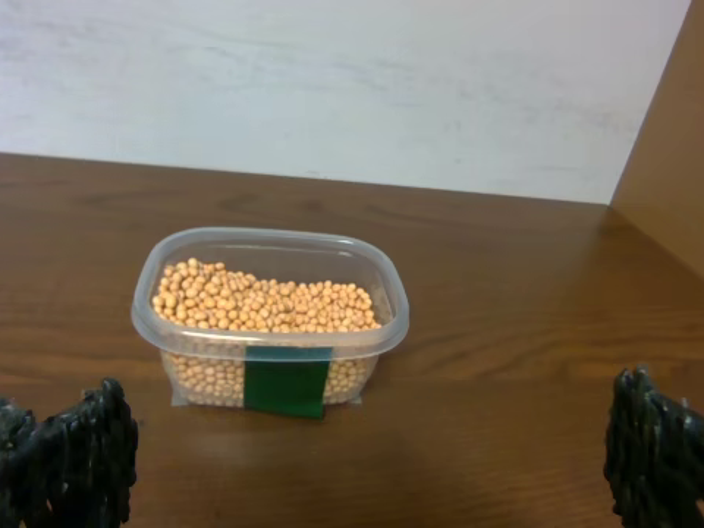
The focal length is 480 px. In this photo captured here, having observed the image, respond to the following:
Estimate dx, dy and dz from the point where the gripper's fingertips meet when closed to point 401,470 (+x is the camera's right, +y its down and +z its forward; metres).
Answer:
(0.027, 0.085, 0.180)

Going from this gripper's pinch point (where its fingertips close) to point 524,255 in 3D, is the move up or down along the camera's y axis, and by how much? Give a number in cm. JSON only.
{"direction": "up", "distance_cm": 4.3}

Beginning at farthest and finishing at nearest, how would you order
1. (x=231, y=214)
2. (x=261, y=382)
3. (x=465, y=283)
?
(x=231, y=214) > (x=465, y=283) > (x=261, y=382)

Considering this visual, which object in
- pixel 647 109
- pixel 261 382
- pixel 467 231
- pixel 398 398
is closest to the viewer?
pixel 261 382

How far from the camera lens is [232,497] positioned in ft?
0.812

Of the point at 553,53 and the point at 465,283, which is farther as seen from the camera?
the point at 553,53

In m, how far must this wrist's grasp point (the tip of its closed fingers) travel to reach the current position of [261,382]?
0.189

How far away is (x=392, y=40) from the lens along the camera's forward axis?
54.0cm

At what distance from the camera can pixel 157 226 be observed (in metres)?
0.468

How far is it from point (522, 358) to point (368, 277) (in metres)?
0.143

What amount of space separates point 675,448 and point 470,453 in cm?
23.8

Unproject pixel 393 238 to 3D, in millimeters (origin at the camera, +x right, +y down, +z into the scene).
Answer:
(45, -28, 512)

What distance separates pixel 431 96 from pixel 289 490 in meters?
0.481

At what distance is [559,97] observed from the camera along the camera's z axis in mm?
607

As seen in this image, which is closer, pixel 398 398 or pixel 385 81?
pixel 398 398

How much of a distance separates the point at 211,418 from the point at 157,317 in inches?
2.97

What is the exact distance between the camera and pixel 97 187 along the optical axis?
52.1 cm

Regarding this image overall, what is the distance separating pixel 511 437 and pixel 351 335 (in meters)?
0.132

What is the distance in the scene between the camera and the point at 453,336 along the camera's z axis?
1.258 ft

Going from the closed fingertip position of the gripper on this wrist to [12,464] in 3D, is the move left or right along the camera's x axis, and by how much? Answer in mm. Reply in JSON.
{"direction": "left", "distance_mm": 50}

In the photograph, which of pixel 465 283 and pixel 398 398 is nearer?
pixel 398 398

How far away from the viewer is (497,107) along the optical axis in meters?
0.602

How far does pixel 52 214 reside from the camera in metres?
0.463

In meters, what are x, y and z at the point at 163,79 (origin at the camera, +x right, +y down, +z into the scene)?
(-0.208, -0.204, 0.527)

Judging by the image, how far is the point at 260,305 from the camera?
308mm

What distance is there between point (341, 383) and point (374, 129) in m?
0.390

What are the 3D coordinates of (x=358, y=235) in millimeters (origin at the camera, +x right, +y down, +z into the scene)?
(8, -30, 507)
